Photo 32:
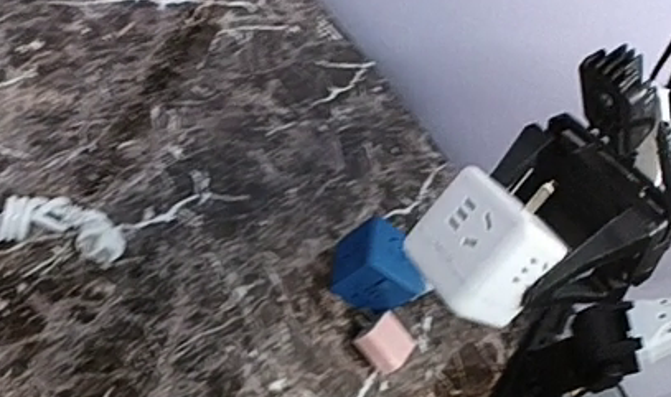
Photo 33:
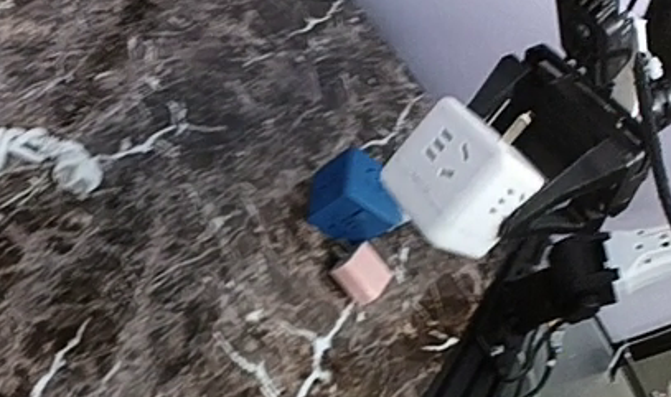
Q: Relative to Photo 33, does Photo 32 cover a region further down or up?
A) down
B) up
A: B
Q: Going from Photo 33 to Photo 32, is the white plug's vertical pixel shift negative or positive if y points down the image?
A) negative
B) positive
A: B
